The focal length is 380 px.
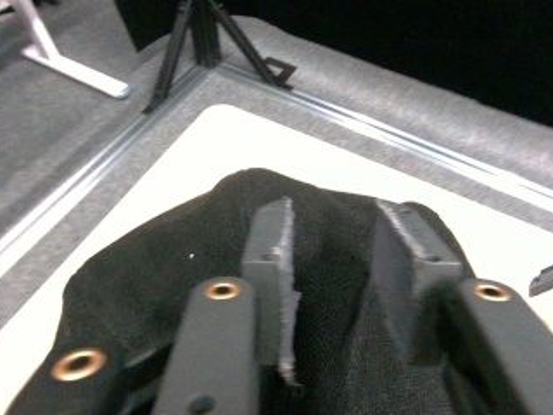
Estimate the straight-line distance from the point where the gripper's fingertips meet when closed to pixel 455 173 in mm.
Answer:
1358

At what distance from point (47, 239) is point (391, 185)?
108.9cm

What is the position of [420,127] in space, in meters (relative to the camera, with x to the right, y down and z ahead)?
(0.558, -0.310, 1.413)

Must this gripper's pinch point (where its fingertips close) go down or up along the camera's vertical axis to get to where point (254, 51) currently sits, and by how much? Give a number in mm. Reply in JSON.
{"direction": "up", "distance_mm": 586}

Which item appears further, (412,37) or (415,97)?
(415,97)

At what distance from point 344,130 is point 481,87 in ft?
1.60

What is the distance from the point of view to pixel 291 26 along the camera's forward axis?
4.798 ft

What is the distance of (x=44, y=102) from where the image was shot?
146.9 cm

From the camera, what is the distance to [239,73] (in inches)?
62.00

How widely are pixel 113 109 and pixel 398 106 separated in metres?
1.10

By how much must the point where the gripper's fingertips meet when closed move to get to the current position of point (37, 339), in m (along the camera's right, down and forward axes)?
(-0.236, 0.114, 0.244)

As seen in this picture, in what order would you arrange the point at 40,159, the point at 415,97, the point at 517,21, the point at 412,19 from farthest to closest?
the point at 415,97
the point at 40,159
the point at 412,19
the point at 517,21

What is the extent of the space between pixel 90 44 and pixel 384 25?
1.25 metres

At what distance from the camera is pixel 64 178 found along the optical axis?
1278 millimetres

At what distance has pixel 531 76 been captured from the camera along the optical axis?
3.671 ft

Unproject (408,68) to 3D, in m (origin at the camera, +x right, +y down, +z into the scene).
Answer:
(0.477, -0.501, 1.319)

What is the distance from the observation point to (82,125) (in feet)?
4.63

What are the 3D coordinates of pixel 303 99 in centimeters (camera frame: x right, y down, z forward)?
(10.9, -43.0, 149.0)

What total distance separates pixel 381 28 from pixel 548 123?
0.66m

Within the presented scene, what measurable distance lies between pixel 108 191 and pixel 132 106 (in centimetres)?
39.8

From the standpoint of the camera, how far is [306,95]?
58.79 inches

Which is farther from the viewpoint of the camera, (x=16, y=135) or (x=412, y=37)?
(x=16, y=135)

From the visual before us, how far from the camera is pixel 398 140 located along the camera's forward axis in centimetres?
138.6

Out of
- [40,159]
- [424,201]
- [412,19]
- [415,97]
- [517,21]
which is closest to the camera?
[424,201]

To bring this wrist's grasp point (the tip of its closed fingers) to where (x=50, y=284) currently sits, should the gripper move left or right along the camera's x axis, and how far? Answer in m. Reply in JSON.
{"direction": "left", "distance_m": 0.240}

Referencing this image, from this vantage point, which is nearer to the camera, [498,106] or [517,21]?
[517,21]

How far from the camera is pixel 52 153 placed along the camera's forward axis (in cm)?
133.7
